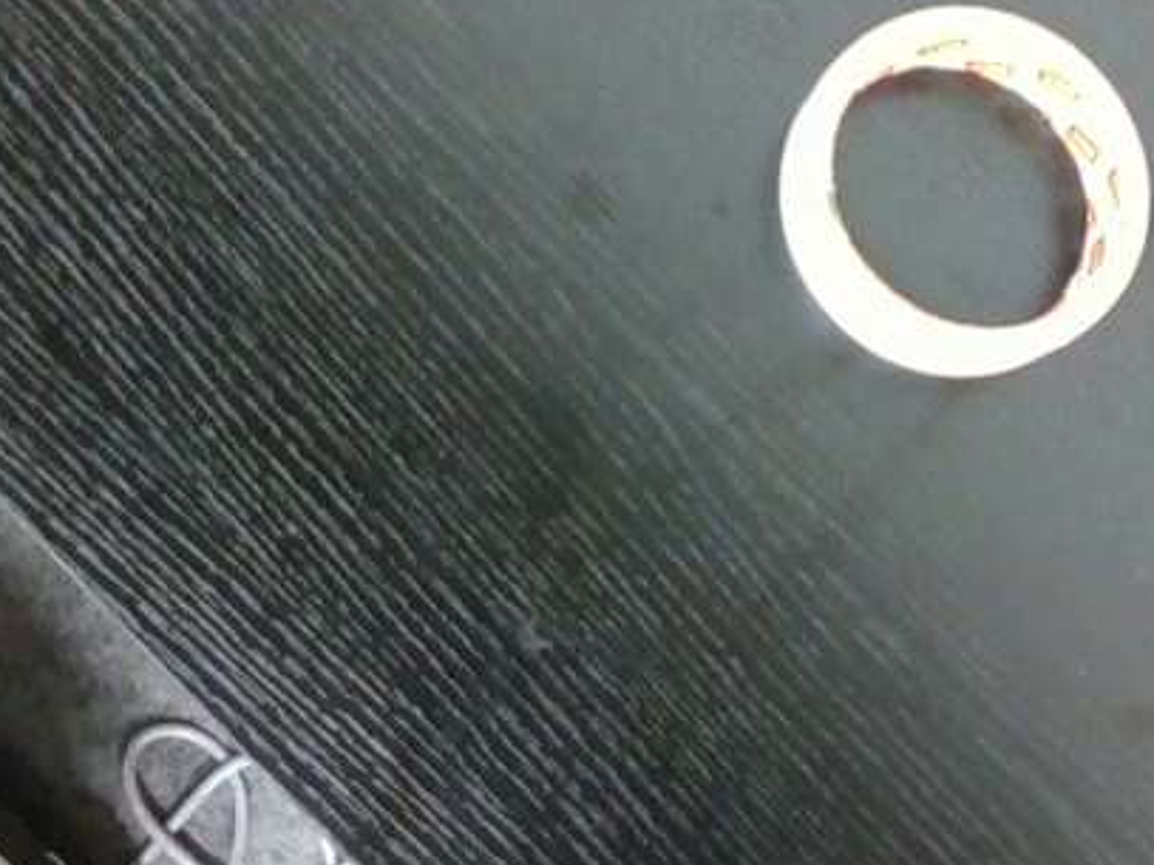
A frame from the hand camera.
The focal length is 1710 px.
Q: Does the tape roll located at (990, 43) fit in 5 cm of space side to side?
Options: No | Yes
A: No
